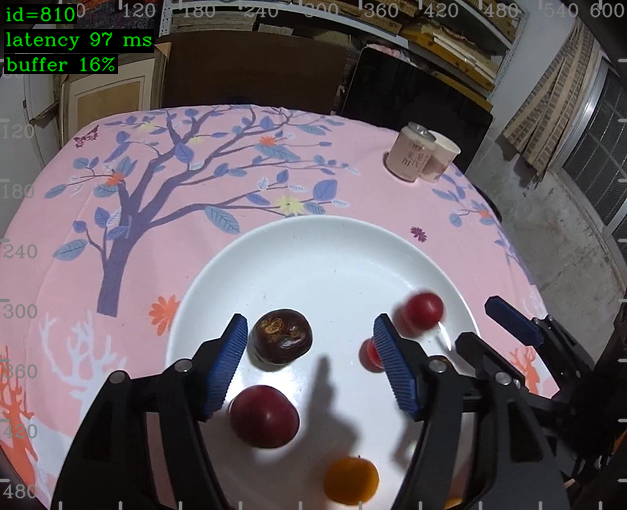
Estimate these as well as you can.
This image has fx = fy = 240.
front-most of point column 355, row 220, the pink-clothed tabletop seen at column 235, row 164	Point column 355, row 220
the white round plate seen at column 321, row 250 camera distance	8.4 in
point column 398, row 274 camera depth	8.9 in
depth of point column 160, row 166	9.7 in
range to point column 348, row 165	13.6 in
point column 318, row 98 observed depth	39.0 in
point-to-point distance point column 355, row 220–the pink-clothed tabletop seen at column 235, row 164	6.9 in
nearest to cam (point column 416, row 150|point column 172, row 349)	Point column 172, row 349
